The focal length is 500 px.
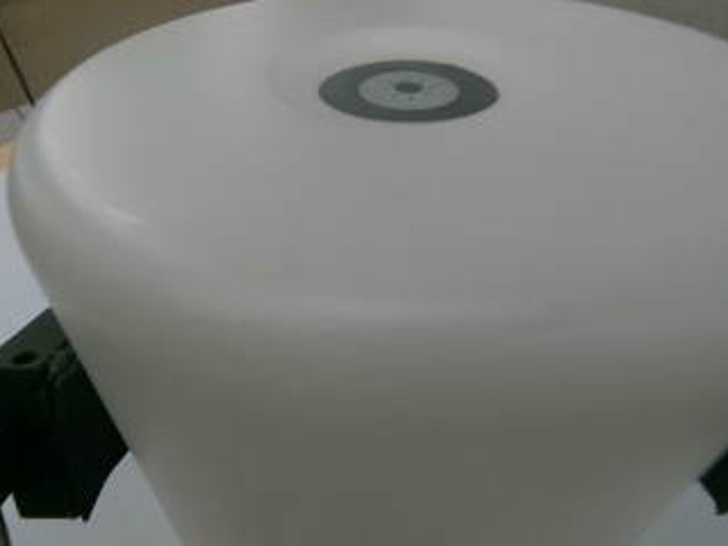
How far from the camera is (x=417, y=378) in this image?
1.74 inches

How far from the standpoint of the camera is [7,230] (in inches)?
10.09

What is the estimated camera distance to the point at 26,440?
69 millimetres

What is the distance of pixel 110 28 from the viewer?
1.226 m

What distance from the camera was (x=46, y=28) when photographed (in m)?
1.168

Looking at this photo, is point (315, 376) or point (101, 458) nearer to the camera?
point (315, 376)

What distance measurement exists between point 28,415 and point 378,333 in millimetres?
58

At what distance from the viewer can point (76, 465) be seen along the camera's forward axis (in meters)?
0.073

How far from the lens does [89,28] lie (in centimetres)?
120.7

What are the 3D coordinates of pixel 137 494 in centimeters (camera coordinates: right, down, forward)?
(-7.1, 7.0, 15.0)

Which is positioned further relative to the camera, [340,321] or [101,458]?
[101,458]

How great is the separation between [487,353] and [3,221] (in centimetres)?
30.8

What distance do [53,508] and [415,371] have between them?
0.224 ft

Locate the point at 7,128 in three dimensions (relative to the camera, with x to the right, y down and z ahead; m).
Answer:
(-0.983, -0.399, 1.283)

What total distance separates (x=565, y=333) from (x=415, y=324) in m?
0.013

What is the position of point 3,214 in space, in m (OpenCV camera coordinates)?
(-0.208, -0.033, 0.268)

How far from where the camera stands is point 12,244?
0.811ft

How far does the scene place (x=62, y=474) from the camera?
71 mm

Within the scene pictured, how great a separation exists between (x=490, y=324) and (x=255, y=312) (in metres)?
0.021
